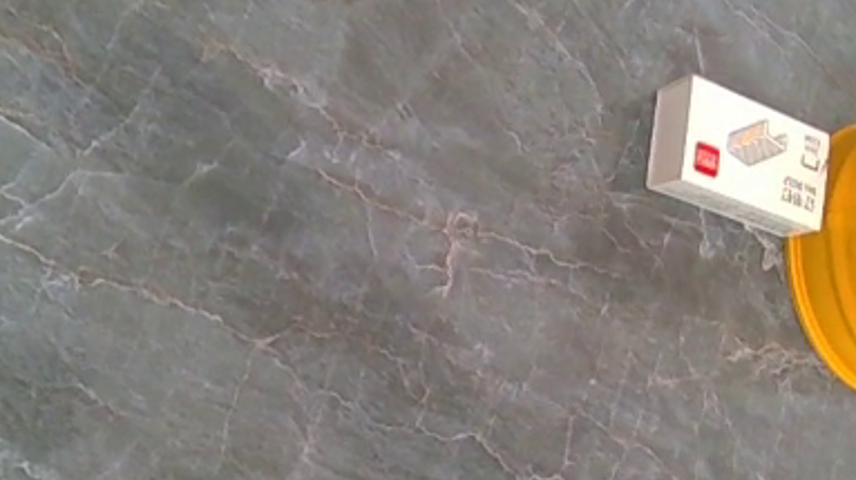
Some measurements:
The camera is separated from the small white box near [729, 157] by 24.3 cm.
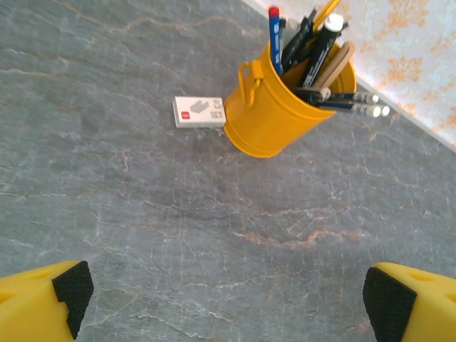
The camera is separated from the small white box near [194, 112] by 30.3 cm.
